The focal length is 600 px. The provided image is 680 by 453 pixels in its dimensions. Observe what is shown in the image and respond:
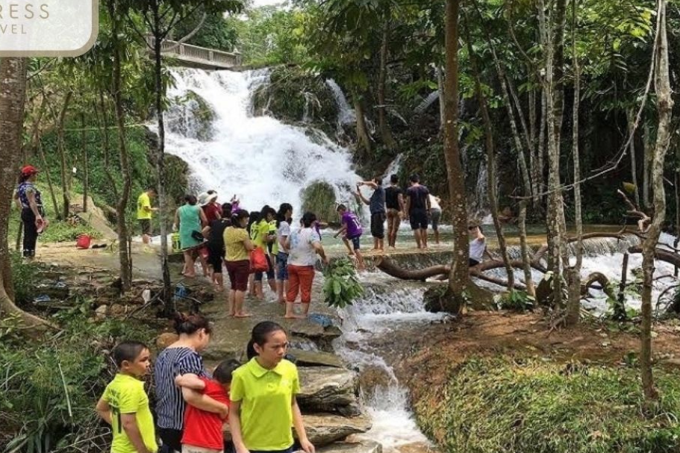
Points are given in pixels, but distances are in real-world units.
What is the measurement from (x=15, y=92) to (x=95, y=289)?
2904mm

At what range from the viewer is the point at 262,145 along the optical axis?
68.0ft

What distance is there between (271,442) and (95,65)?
20.5ft

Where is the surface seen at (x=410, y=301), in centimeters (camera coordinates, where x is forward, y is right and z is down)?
(906, 107, 114)

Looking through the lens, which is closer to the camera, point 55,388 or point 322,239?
point 55,388

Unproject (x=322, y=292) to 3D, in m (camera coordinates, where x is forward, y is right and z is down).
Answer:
(9.11, -0.27, 0.99)

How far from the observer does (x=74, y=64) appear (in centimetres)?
850

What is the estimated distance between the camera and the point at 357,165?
21018mm

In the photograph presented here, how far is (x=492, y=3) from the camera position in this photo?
11.0 meters

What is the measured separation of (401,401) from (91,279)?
16.2 ft

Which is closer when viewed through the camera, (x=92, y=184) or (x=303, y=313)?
(x=303, y=313)

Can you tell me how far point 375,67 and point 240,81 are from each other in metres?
5.95

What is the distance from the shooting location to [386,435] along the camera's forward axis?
5657mm

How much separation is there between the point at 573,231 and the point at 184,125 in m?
13.0

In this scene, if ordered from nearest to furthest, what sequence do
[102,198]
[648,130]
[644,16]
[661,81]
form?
[661,81] < [644,16] < [648,130] < [102,198]

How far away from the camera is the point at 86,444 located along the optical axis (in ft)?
13.8

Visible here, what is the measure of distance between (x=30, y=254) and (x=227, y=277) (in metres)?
3.23

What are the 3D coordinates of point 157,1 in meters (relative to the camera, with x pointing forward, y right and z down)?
(6.84, -2.00, -2.48)

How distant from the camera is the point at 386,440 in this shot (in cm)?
554

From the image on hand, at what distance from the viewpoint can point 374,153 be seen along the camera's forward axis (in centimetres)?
2096

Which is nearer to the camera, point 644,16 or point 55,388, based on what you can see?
point 55,388

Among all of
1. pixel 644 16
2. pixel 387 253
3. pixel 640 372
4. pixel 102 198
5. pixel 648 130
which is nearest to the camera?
pixel 640 372

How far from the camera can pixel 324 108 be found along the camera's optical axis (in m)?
23.2
